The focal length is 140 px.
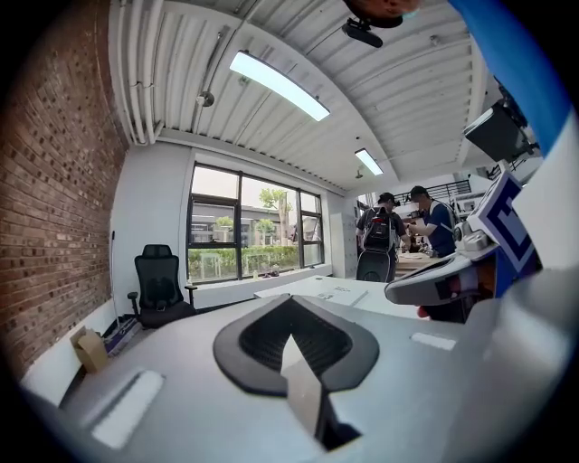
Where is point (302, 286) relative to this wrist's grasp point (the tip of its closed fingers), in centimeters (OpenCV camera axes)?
(8.8, 33.1, 74.2)

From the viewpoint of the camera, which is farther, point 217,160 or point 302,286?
point 217,160

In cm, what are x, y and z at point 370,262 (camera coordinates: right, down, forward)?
(85.6, 36.0, 126.4)

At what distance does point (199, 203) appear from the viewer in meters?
2.122

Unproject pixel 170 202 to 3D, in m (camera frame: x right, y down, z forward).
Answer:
(-1.720, -0.382, 1.610)

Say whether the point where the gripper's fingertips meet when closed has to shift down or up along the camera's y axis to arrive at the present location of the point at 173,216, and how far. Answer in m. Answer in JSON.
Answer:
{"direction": "up", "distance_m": 0.221}

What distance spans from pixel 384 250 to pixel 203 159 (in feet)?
9.859

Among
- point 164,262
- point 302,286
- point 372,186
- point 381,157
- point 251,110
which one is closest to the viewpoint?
point 302,286

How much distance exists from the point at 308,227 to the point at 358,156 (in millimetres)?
2257

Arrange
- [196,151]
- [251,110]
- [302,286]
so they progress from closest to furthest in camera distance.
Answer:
[302,286]
[251,110]
[196,151]

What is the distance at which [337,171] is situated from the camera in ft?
11.050

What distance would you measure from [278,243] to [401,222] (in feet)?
8.174

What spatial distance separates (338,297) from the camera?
0.591 m

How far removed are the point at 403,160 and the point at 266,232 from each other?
12.452 ft

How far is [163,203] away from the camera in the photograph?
60.66 inches

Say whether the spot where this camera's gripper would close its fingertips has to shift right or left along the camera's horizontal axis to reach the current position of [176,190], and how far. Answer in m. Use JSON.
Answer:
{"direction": "left", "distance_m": 1.683}

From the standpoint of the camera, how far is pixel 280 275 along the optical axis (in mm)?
2814

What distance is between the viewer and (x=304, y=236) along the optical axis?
3.731m

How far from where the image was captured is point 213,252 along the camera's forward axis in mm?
2235

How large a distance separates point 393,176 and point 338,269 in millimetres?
3152

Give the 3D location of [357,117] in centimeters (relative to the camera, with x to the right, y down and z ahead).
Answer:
(96.5, -154.0, 144.5)

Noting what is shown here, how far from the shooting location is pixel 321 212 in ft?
13.739

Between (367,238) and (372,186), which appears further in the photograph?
(372,186)

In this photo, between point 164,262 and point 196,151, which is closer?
point 164,262

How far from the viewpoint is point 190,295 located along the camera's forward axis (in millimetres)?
1117

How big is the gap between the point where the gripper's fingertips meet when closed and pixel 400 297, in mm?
117

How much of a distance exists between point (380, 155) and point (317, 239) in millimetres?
2794
